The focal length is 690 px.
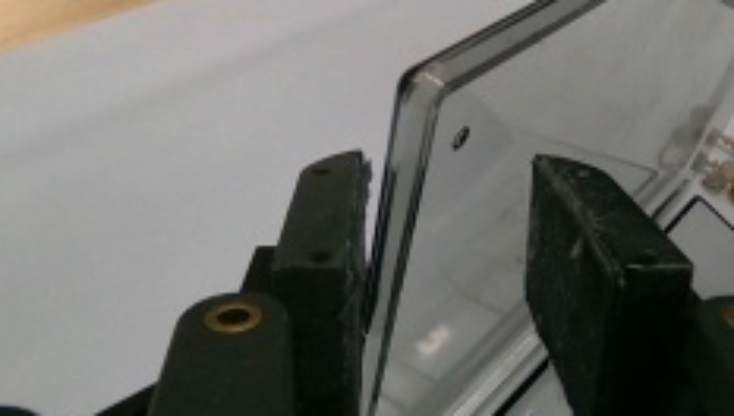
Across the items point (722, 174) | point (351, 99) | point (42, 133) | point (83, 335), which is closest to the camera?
point (83, 335)

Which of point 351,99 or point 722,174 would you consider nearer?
point 351,99

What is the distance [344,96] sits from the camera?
0.287 metres

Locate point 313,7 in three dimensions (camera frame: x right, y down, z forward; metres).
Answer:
(-0.024, -0.091, 0.310)

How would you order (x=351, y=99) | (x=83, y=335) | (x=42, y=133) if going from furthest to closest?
1. (x=351, y=99)
2. (x=42, y=133)
3. (x=83, y=335)

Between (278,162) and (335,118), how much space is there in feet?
0.113

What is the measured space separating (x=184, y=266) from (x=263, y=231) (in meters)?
0.030

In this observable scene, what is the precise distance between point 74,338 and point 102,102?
3.59 inches

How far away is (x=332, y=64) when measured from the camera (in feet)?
0.966

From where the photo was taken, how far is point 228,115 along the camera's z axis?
0.264 m

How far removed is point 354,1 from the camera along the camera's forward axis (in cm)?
32.0

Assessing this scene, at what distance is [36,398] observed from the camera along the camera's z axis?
19.1 cm

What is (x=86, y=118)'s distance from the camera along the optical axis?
24.5cm

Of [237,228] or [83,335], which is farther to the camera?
[237,228]

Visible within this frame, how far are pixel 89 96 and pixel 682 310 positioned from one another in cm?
23.1

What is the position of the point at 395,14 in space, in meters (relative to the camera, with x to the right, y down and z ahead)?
(0.013, -0.092, 0.324)

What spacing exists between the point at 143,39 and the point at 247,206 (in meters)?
0.085

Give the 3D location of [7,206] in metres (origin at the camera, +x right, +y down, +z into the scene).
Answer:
(-0.114, -0.001, 0.219)

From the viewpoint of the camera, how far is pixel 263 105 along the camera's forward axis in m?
0.271

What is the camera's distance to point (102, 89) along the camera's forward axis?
0.254 m

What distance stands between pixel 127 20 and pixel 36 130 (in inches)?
2.53

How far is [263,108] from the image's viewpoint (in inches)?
10.63

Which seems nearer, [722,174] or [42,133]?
[42,133]
